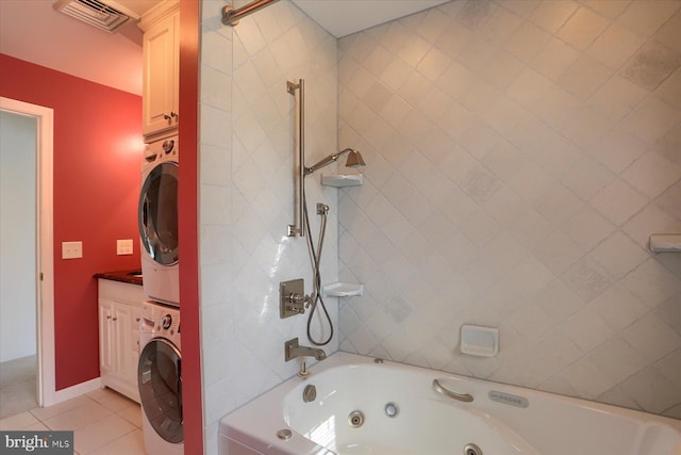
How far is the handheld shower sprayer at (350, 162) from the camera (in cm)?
173.6
